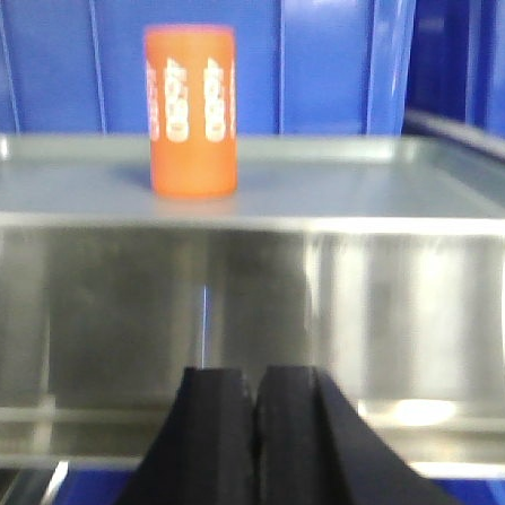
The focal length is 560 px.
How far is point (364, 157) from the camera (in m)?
0.425
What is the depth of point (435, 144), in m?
0.405
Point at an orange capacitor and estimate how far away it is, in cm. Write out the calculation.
Pixel: (189, 57)
Edge pixels: (189, 24), (193, 196)
Apparent size = √((193 - 189)² + (196 - 24)²) = 172 px
Physical size ≈ 8.2 cm
Distance = focal length × physical size / apparent size = 560 × 8.2 / 172 = 26.7 cm
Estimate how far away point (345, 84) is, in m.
0.426
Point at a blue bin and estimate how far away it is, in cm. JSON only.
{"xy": [320, 64], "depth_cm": 42.2}
